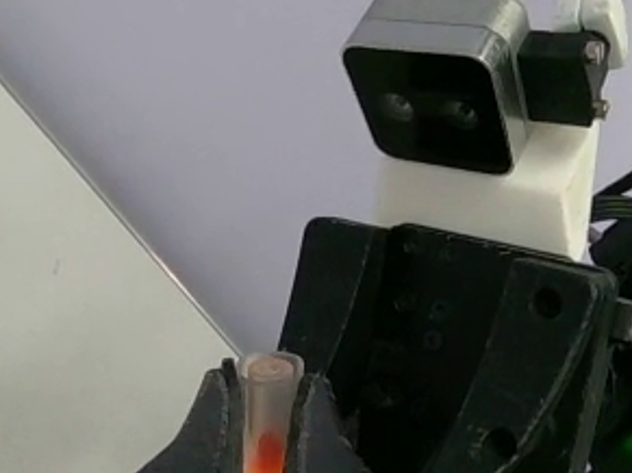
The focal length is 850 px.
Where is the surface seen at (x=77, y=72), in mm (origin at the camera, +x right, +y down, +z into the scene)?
(-234, -160, 844)

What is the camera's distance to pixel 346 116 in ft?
2.564

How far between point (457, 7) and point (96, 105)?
693 mm

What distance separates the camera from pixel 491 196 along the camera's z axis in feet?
0.715

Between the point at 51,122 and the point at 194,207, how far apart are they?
172 millimetres

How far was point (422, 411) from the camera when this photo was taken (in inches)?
8.30

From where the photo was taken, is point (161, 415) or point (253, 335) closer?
point (161, 415)

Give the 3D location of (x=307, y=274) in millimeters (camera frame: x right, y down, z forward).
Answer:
(-2, 10, 219)

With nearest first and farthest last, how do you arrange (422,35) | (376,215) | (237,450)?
(237,450)
(422,35)
(376,215)

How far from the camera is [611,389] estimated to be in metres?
0.273

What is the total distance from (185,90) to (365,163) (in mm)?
187

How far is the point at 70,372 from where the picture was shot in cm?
61.9

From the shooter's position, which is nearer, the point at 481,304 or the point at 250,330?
the point at 481,304

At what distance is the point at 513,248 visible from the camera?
0.207 metres

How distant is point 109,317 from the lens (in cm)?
69.4

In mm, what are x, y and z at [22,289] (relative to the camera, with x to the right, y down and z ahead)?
(-221, 41, 638)

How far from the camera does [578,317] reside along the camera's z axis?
18.5 cm

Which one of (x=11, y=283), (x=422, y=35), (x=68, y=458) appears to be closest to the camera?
(x=422, y=35)

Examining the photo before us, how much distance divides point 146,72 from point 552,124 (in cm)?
66.0

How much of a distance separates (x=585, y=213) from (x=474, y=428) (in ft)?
0.225

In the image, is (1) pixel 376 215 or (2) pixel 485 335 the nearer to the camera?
(2) pixel 485 335

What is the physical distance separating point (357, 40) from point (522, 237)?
0.064 meters

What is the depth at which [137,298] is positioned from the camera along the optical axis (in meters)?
0.740
